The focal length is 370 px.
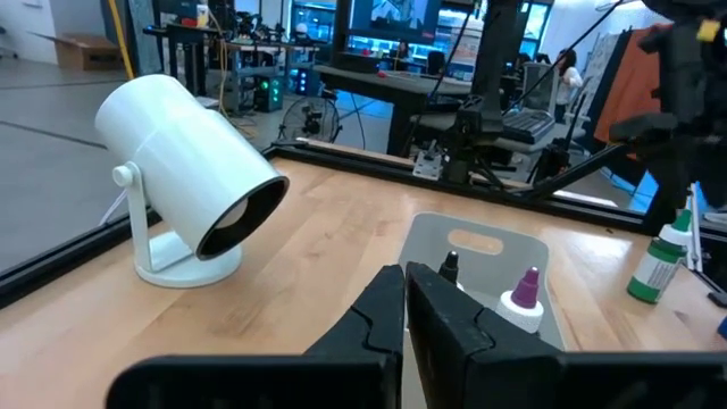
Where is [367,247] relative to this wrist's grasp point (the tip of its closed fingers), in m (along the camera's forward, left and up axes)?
(0.372, 0.009, -0.031)

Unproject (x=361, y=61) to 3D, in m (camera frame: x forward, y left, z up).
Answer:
(1.220, 0.015, 0.488)

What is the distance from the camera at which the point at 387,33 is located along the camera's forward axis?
1274mm

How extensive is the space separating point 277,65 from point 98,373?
444.2 centimetres

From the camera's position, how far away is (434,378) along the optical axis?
80 mm

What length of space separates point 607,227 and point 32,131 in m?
3.977

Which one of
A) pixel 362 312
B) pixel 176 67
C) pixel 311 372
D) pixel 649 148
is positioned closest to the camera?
pixel 311 372

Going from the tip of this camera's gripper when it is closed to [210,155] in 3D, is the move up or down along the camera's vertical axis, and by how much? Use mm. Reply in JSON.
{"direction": "up", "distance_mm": 65}

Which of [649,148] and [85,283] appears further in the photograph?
[649,148]

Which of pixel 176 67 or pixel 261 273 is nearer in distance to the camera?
pixel 261 273

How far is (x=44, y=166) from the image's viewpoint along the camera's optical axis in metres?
2.411

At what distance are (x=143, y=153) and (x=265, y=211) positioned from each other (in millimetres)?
123

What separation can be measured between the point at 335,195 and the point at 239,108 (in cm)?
393.3

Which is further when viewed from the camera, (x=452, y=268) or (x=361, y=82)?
(x=361, y=82)

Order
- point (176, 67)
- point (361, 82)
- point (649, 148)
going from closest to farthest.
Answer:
point (649, 148) < point (361, 82) < point (176, 67)

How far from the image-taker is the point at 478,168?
2.345 ft

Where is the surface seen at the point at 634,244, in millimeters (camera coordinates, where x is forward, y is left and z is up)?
(610, -449, -60)

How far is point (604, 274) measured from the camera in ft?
1.643

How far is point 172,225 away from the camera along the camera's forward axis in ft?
1.058

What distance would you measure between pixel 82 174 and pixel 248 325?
2.717 meters

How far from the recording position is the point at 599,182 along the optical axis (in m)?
3.718

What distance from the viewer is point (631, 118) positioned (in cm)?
38.7

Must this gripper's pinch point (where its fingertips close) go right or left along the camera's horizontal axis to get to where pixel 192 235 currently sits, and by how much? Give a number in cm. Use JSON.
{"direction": "left", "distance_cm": 15.8}

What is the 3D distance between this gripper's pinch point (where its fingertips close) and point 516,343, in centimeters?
5.1

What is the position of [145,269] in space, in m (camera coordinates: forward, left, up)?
(0.355, 0.214, -0.059)

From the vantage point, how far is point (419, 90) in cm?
109.2

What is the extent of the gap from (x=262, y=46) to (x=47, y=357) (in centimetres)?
421.2
